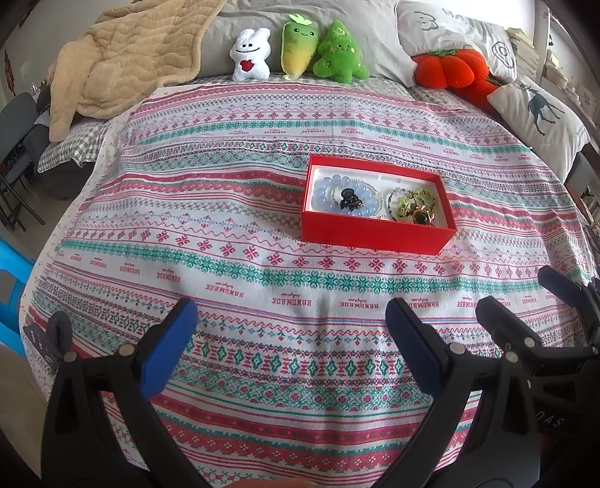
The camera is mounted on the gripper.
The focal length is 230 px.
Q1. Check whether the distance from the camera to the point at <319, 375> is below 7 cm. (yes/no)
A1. No.

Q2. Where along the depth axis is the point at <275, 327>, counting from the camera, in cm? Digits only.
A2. 20.6

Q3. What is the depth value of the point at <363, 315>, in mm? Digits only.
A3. 213

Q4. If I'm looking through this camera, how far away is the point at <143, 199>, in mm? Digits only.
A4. 289

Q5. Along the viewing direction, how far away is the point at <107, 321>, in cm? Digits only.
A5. 20.0

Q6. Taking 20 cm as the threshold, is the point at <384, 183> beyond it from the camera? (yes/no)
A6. Yes.

